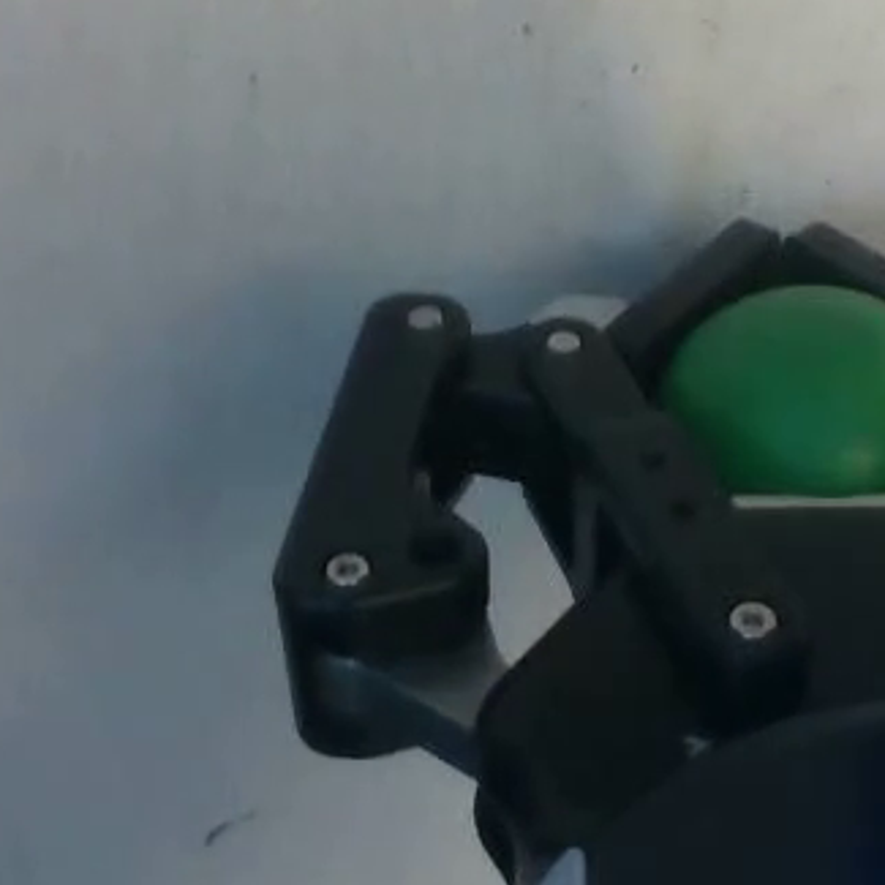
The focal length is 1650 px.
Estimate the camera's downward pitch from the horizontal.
Roughly 52°
